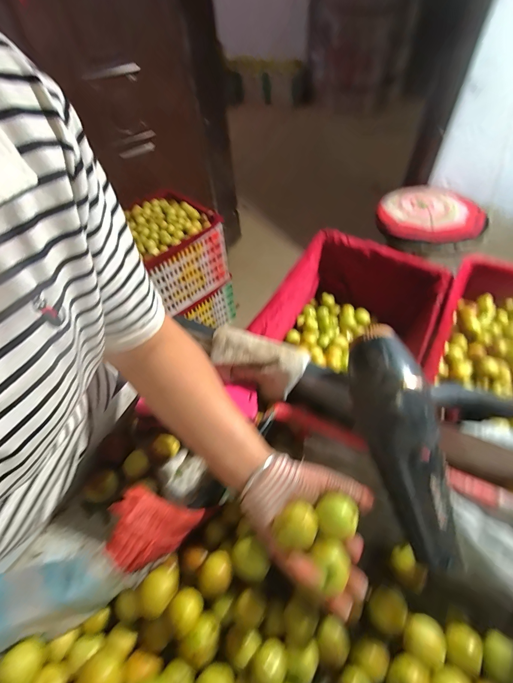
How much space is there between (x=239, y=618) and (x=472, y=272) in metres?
0.826

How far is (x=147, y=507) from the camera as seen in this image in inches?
13.01

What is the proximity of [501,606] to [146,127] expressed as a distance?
62.34 inches

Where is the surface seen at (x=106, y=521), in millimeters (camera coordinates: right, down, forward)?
(-193, 231, 402)

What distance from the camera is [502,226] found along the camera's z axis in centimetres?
101.2

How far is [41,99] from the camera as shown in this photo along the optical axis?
0.592ft

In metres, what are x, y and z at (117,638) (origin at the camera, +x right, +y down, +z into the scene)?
(-0.134, 0.286, 0.301)

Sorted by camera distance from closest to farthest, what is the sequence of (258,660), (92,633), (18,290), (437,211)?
(18,290) < (258,660) < (92,633) < (437,211)

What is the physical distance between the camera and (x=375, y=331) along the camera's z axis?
393 mm

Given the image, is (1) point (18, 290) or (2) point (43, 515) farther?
(2) point (43, 515)

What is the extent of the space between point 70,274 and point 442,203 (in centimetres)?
115.5

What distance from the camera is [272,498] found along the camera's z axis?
330 millimetres

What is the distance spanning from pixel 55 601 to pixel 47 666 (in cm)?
7.1

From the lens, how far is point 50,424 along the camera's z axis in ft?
0.730

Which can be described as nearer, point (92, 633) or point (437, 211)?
point (92, 633)

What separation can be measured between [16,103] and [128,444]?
39.8 centimetres

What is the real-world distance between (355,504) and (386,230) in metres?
0.951

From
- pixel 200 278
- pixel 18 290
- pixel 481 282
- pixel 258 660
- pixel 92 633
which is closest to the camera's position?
pixel 18 290

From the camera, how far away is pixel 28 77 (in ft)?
0.572

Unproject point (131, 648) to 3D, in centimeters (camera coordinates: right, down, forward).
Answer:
(-11.9, 29.4, 29.9)

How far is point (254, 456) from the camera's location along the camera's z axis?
1.132 ft

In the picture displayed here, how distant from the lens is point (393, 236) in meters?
1.009
